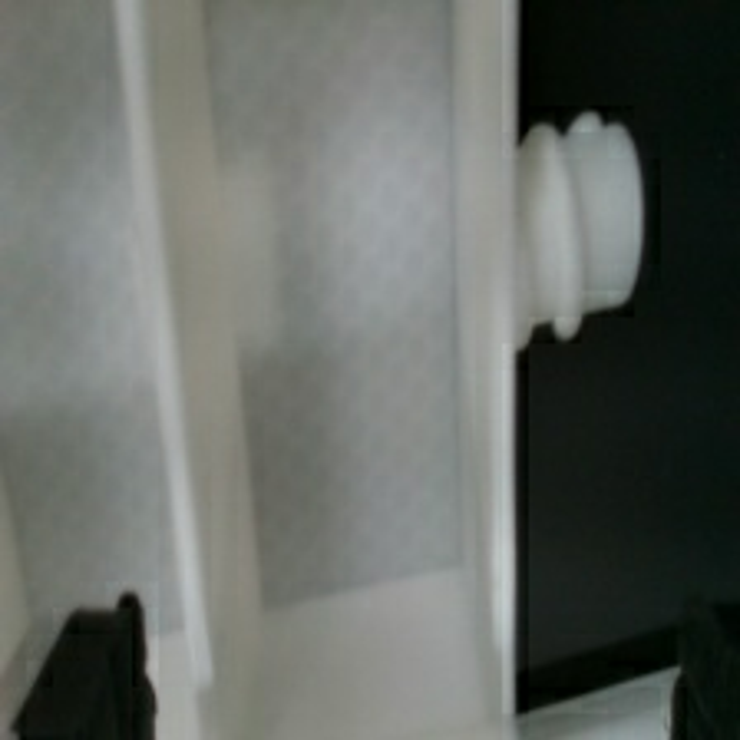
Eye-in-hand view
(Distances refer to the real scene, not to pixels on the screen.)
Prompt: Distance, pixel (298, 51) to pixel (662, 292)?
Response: ~10.8 cm

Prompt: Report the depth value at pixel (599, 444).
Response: ~15.7 cm

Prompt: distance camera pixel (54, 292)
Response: ~14.0 cm

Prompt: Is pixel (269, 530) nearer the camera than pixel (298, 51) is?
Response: No

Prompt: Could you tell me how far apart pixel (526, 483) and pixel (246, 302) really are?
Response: ~8.8 cm

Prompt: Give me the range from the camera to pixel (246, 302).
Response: ~14.3 cm

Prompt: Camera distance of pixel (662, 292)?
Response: ~15.0 cm

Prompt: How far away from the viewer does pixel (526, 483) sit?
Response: ~15.7 cm

